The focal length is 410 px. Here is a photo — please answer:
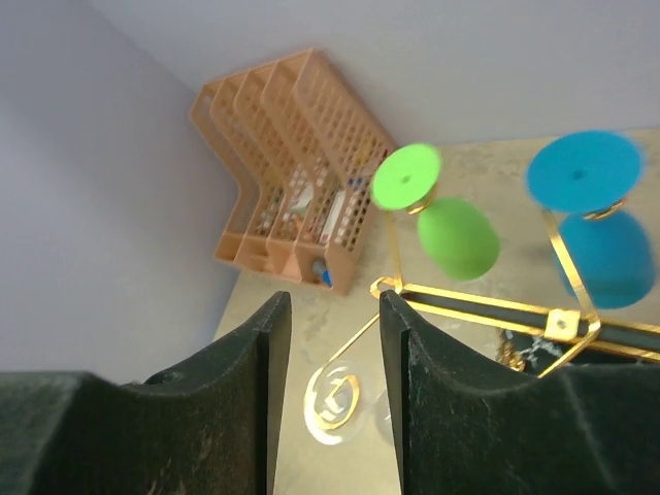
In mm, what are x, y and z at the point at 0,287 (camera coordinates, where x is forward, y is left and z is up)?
(670, 564, -57)

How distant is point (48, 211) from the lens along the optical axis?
0.708 metres

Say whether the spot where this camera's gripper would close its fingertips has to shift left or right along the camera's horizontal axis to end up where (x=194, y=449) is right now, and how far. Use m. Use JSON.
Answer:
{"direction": "left", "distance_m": 0.019}

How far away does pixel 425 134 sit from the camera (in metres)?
0.749

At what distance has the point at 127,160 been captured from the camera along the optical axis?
796 millimetres

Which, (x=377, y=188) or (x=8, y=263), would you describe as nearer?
(x=377, y=188)

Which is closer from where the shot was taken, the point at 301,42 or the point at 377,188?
the point at 377,188

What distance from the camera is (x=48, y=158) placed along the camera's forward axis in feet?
2.298

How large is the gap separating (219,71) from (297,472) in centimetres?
74.8

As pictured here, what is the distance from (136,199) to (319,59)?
0.464m

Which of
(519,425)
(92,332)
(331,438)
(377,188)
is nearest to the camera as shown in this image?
(519,425)

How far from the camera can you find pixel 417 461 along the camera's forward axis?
82 mm

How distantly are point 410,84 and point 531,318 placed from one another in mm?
477

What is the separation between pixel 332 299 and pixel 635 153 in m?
0.556

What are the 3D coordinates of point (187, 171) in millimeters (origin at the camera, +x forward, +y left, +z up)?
(890, 331, 179)

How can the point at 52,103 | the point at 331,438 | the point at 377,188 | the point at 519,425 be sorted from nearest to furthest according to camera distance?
1. the point at 519,425
2. the point at 331,438
3. the point at 377,188
4. the point at 52,103

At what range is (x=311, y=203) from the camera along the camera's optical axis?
78.0 cm

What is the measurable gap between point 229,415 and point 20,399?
0.036 meters

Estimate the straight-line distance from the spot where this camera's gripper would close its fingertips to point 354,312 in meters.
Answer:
0.579

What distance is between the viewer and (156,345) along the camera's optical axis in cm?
87.8

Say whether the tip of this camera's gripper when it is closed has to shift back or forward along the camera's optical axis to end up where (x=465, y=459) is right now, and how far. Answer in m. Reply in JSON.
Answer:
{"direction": "back", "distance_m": 0.091}

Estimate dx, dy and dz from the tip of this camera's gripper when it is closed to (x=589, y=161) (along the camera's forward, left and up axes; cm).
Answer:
(14.3, -18.5, 8.3)

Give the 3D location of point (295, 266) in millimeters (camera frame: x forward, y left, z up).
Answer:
(823, 84, -27)

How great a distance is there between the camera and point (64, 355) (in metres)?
0.750

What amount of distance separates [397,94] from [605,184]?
0.459 m

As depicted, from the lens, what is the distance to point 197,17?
661mm

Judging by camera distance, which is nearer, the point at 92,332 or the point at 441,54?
the point at 441,54
